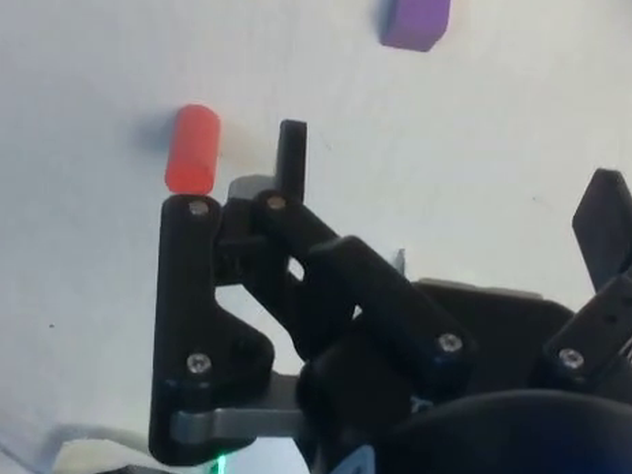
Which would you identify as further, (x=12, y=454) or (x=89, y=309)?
(x=12, y=454)

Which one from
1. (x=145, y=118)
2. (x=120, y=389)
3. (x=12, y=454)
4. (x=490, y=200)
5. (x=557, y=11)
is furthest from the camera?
(x=12, y=454)

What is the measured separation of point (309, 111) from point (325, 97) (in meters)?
0.014

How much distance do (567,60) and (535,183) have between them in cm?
9.1

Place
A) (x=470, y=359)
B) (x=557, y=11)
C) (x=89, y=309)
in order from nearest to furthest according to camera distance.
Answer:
(x=470, y=359) → (x=557, y=11) → (x=89, y=309)

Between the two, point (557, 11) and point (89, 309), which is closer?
point (557, 11)

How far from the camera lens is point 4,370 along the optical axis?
68.9 cm

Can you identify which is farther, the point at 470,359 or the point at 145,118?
the point at 145,118

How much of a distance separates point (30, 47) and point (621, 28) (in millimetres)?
344

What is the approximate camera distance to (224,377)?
142 millimetres

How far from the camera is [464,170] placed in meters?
0.557

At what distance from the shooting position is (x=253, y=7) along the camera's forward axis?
0.482 metres

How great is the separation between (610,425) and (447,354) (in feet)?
0.092

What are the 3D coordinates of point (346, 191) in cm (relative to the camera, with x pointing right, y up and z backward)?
(2.1, 3.1, -56.9)

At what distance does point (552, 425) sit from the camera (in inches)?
4.49

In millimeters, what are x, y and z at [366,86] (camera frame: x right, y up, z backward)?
(31, 92, -515)

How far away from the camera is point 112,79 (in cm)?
51.1

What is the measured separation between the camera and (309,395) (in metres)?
0.143

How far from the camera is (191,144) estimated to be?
0.487 m

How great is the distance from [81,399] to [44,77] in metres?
0.316

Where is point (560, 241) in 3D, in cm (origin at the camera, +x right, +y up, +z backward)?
(17.6, -0.3, -59.9)

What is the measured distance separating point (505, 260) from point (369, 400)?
1.621 feet

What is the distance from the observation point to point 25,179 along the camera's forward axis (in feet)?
1.839
